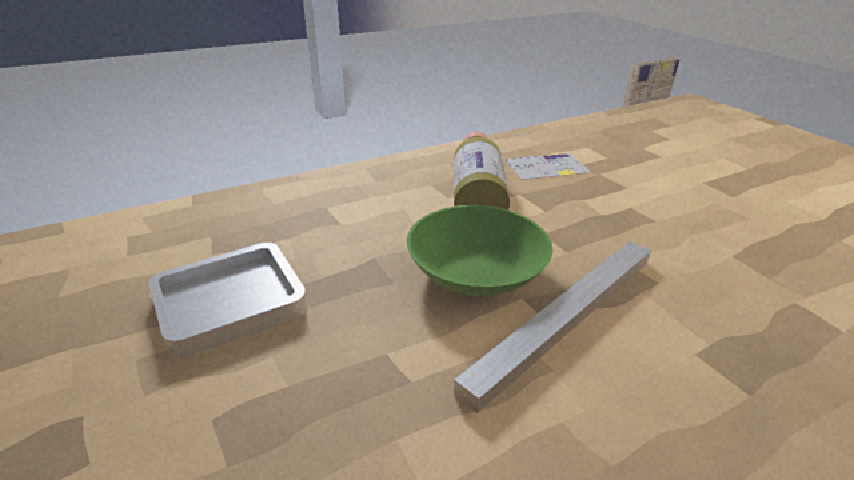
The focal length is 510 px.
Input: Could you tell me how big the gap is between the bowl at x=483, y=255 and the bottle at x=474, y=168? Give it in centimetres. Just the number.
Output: 1
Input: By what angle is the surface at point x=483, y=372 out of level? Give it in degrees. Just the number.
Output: 0
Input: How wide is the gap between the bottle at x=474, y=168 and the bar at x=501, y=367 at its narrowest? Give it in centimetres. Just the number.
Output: 10
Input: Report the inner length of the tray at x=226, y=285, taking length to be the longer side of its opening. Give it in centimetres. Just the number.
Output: 9
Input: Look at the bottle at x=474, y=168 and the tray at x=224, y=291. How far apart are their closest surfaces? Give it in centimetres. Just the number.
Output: 16
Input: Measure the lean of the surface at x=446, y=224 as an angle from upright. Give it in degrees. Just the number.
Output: 35
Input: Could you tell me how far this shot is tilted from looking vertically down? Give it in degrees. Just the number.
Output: 56
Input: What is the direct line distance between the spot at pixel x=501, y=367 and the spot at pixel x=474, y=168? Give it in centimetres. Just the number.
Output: 21
